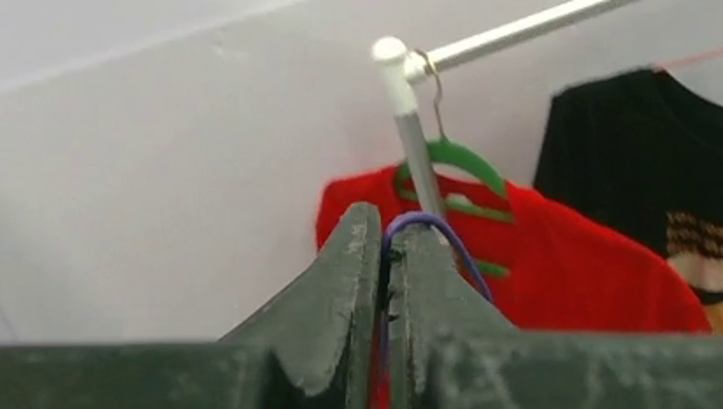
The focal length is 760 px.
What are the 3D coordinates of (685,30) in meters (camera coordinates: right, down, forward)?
(0.397, -0.213, 0.897)

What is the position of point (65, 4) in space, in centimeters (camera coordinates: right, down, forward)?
(-28.1, -19.1, 71.5)

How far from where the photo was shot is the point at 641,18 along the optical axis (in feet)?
2.870

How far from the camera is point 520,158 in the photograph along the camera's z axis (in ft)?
2.967

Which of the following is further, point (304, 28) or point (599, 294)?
point (304, 28)

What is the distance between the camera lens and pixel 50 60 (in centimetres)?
73.1

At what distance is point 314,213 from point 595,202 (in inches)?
12.77

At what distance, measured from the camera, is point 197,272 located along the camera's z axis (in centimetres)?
85.0

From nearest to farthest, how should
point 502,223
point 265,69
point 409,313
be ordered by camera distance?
1. point 409,313
2. point 502,223
3. point 265,69

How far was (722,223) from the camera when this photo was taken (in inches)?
30.68

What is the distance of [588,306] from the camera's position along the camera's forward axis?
0.619 meters

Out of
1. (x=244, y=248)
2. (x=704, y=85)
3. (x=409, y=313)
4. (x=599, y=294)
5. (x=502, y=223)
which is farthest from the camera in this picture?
(x=704, y=85)

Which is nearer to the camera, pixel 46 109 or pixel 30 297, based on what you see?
pixel 46 109

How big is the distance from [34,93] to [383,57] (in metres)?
0.360

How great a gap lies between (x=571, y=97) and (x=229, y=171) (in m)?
0.393

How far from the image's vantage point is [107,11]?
72.6cm

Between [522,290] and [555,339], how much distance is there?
25.66 inches

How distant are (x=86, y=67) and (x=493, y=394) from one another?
2.531 feet

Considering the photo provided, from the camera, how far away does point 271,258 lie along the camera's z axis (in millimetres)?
865

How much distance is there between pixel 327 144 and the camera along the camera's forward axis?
831 millimetres

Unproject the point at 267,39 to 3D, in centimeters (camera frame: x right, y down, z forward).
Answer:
(-9.6, -17.1, 77.3)

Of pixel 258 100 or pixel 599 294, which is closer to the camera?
pixel 599 294

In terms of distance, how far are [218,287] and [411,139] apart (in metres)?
0.327
